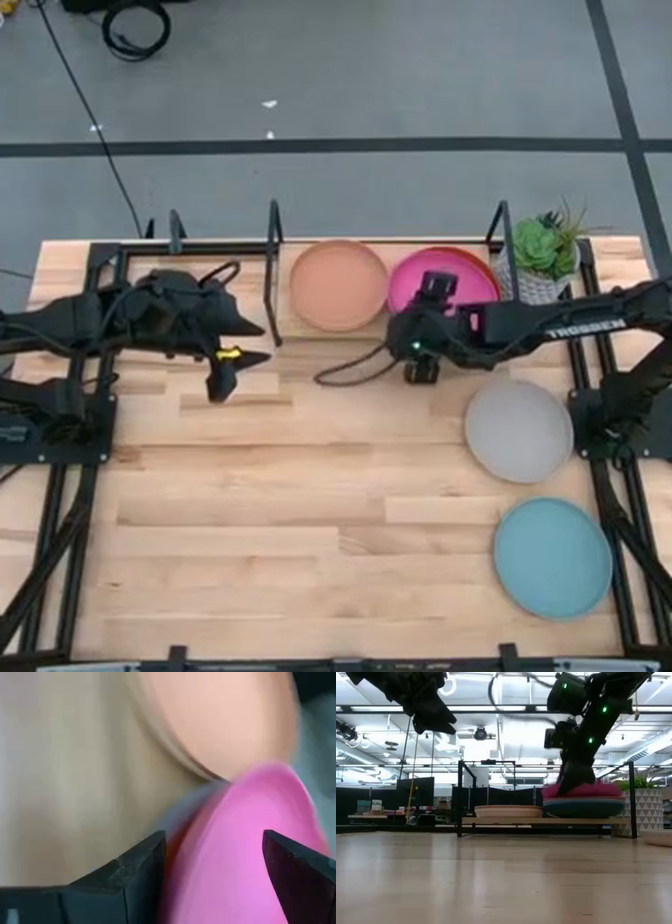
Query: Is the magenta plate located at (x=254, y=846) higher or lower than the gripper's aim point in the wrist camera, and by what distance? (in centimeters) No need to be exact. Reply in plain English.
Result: A correction of 4 centimeters down.
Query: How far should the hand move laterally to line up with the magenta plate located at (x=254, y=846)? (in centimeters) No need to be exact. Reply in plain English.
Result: Just about 3 centimeters to the right.
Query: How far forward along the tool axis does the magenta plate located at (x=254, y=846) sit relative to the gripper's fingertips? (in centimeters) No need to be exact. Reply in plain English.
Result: The magenta plate located at (x=254, y=846): 6 centimeters.
